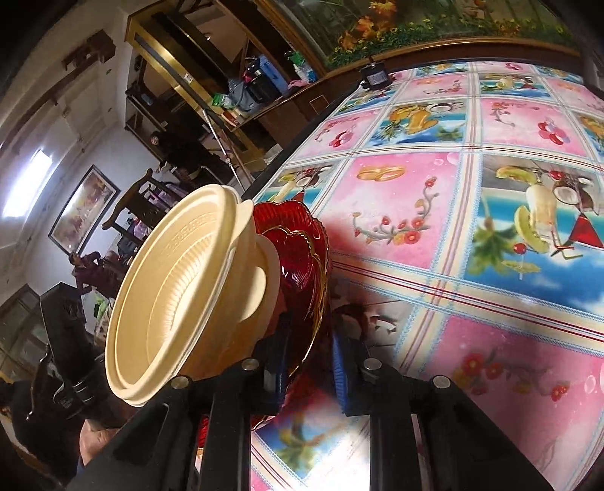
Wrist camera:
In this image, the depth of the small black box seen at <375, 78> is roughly 37 centimetres.
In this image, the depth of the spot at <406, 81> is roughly 34 centimetres.
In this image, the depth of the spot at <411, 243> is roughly 15 centimetres.
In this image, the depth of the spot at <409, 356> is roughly 11 centimetres.
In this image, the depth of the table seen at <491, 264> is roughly 11 centimetres.
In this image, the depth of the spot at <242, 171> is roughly 224 centimetres.
